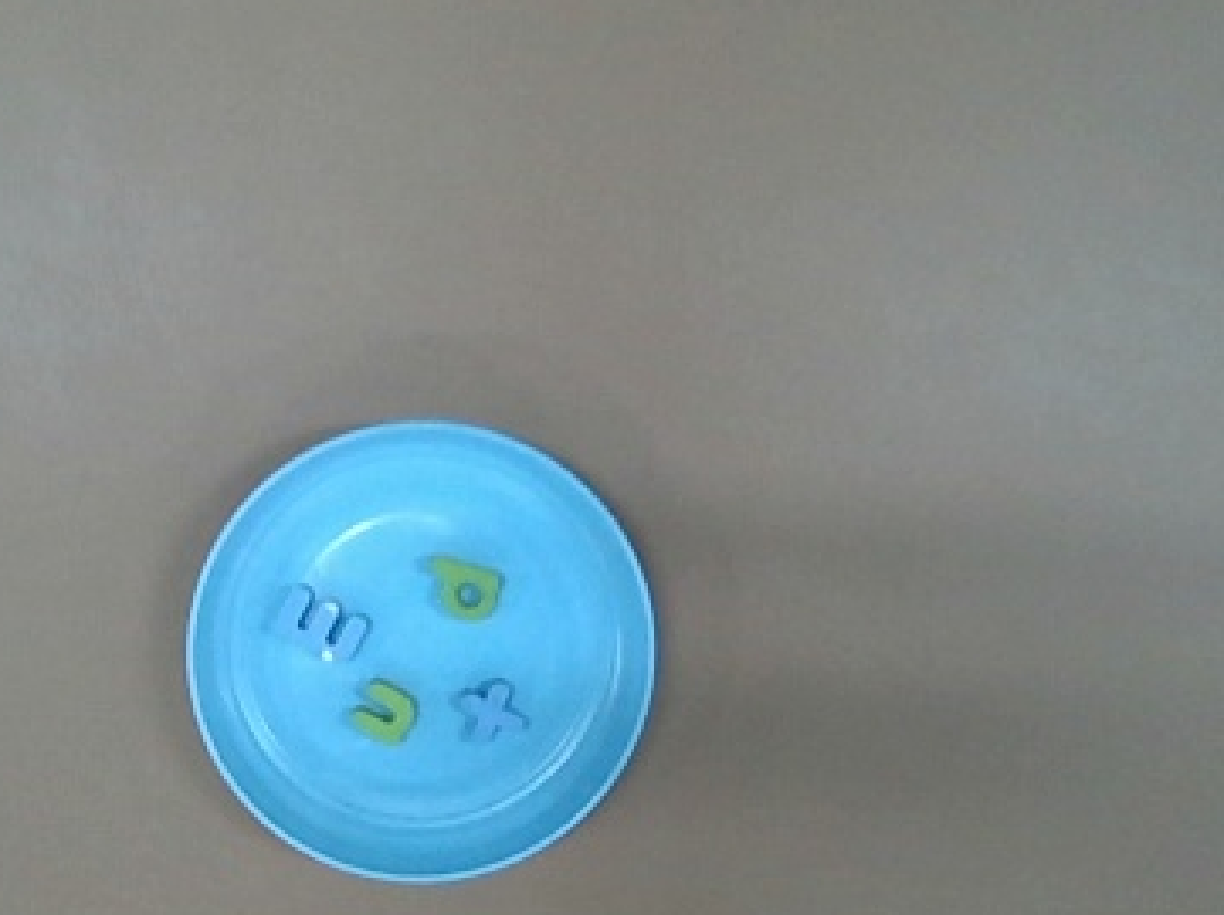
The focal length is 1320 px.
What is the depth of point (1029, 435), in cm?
59.2
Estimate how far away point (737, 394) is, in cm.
58.4
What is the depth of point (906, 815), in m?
0.607
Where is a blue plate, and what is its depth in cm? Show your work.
Pixel: (418, 618)
Edges: (188, 652), (652, 652)
Size in the image = 652 - 188 = 464 px
Physical size ≈ 20.0 cm
Distance from the camera = focal length · physical size / size in the image = 1320 · 20.0 / 464 = 56.9 cm
